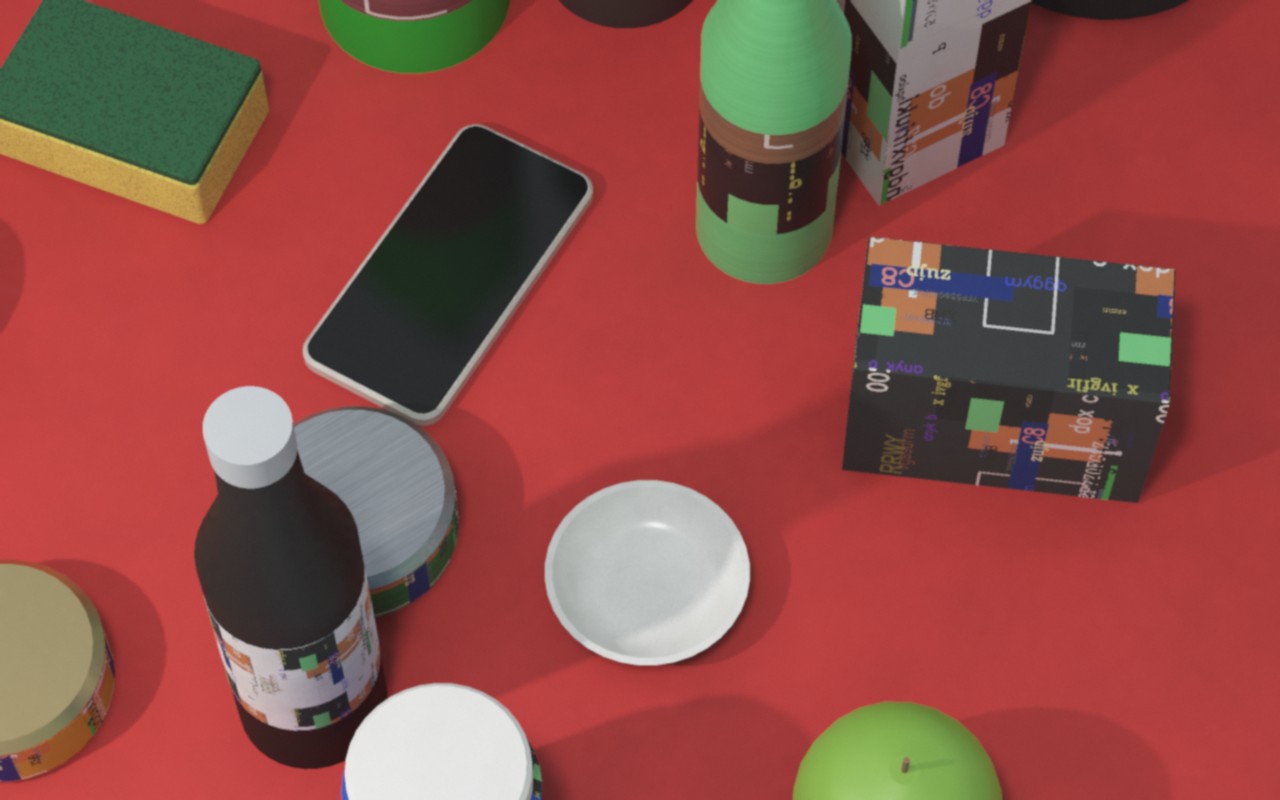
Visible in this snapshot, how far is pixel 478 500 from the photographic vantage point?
1.26m

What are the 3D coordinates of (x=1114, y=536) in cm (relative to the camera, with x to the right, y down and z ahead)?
(19.6, 5.6, 125.0)

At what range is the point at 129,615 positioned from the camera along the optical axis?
123.3 cm

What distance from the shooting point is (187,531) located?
1251 millimetres

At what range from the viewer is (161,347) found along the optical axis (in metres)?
1.29

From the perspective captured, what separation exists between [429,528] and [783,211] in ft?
0.66

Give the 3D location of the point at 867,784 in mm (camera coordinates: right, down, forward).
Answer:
(84, 143, 1120)

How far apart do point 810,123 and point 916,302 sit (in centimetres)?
8.3

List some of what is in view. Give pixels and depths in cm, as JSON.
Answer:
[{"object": "bottle", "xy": [285, 588], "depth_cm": 106.9}, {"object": "phone", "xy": [448, 274], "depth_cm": 130.2}]

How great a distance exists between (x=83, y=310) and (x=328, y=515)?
0.28m

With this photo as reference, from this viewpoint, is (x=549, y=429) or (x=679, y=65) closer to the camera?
(x=549, y=429)

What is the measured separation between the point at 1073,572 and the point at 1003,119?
211 mm

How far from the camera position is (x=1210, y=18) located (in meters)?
1.38

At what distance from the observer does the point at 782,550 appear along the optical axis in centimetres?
124.7

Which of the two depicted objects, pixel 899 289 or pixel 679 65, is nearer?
pixel 899 289

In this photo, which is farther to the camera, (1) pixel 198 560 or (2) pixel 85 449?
(2) pixel 85 449

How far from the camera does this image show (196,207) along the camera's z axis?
131.0cm

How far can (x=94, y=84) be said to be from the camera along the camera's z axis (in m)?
1.31
